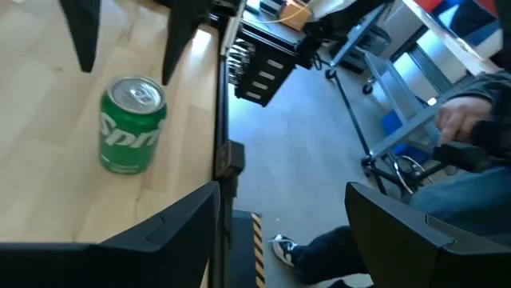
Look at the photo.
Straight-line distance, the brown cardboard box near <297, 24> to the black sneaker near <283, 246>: 107 in.
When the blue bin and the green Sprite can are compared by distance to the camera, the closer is the green Sprite can.
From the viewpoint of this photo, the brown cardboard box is 123 in away.
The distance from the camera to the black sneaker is 51 in.
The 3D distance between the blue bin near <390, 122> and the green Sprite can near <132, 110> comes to 116 in.
